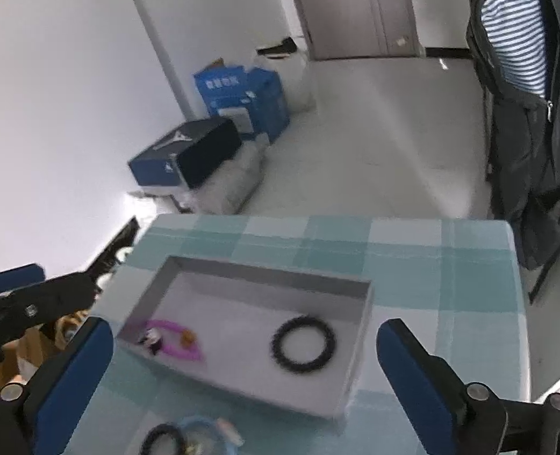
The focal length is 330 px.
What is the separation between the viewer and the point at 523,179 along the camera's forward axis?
13.42 inches

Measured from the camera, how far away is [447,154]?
3.577 ft

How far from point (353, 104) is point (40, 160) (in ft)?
4.574

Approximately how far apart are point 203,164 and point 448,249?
911 mm

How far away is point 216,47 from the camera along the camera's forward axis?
4.770 feet

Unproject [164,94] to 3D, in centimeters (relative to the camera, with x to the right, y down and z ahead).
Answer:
(-45.5, -54.1, 120.3)

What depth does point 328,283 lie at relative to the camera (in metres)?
0.235

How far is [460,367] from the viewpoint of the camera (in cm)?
20.7

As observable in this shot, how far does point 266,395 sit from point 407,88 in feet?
5.736

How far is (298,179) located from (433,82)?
3.588 feet

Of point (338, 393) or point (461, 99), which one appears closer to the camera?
point (338, 393)

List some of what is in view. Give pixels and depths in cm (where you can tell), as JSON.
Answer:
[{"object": "black coil band", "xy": [303, 345]}, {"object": "cartoon charm", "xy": [173, 340]}, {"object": "pale blue ring", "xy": [208, 450]}, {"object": "grey tray", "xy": [270, 273], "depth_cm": 25.1}]

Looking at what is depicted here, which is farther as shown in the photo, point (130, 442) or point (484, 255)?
point (484, 255)

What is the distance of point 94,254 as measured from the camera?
3.310ft

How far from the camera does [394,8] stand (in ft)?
5.880

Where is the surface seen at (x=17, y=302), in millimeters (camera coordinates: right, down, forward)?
(-105, 31, 101)

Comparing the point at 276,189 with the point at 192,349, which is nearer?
the point at 192,349

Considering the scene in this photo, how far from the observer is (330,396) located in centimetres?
21.9
